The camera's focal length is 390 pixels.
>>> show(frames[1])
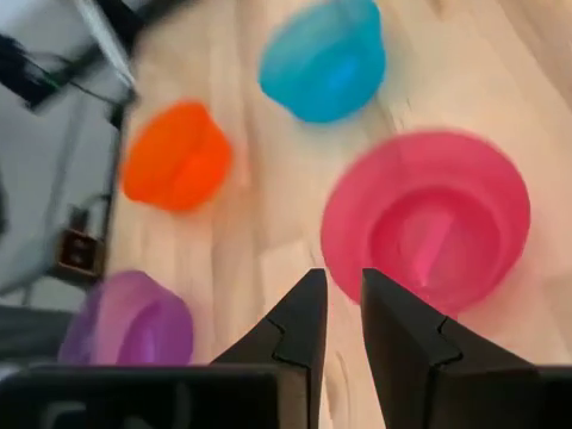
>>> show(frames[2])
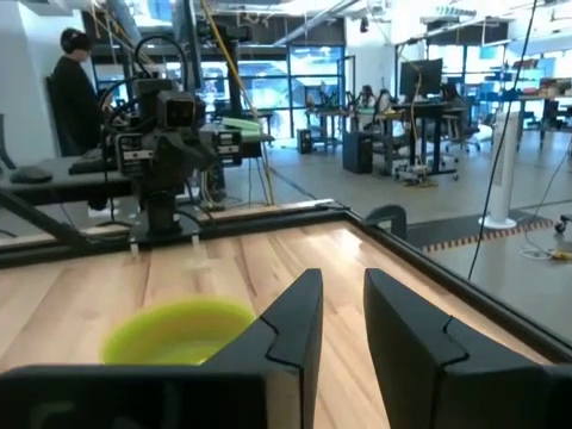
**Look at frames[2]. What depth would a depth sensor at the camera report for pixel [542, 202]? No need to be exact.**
Its depth is about 333 centimeters.

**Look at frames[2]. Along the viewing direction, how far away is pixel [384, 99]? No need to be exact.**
Pixel [384, 99] sits about 460 centimeters away.

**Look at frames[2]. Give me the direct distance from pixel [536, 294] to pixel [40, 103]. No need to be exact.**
They're about 545 centimeters apart.

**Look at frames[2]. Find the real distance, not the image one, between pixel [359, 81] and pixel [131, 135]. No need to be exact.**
It's about 535 centimeters.

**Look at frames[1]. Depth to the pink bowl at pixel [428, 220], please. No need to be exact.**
About 25 centimeters from the camera.

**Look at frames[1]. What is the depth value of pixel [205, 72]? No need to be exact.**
Around 49 centimeters.

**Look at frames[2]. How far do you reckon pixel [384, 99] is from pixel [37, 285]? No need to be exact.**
~455 centimeters

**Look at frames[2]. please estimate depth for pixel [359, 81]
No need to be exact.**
543 centimeters from the camera.

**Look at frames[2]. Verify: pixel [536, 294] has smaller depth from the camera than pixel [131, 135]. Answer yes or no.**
no

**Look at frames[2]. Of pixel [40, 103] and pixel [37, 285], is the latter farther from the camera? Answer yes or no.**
no

